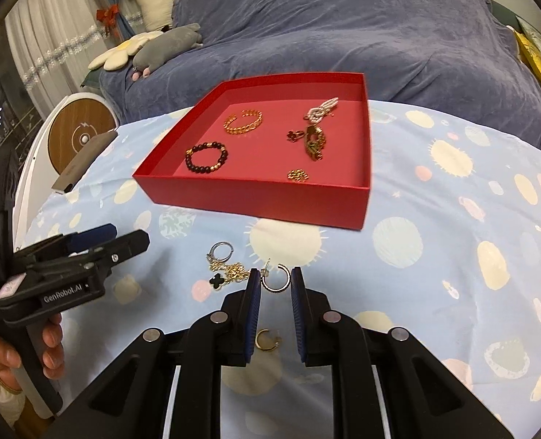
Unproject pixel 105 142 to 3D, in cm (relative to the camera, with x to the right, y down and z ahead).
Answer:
(-41.9, -19.1, 42.9)

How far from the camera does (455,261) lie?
0.14 metres

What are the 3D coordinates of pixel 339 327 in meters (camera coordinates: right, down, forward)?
(0.025, 0.039, 0.072)

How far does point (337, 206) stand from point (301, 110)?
21.3 cm

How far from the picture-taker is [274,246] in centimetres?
18.7

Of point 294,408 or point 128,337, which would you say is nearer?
point 294,408

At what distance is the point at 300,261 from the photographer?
0.17 m

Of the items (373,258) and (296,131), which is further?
(296,131)

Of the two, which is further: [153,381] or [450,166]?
[450,166]

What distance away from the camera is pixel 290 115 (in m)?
0.30

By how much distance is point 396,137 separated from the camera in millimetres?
236

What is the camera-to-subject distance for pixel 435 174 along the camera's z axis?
0.19 metres

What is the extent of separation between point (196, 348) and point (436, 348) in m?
0.16

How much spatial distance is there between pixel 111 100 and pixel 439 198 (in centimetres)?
143.6

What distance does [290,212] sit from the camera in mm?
184

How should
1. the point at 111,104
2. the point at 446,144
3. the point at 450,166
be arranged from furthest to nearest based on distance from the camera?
the point at 111,104 → the point at 446,144 → the point at 450,166

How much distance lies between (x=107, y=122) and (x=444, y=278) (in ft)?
4.66

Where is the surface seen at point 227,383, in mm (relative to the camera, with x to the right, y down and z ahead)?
(-31, 118, 127)

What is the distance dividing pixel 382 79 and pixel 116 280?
81.6 centimetres

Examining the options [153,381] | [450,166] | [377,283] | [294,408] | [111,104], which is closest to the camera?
[153,381]

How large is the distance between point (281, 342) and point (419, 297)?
108mm

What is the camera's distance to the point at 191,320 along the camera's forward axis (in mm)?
162

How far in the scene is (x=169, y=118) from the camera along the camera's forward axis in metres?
0.40
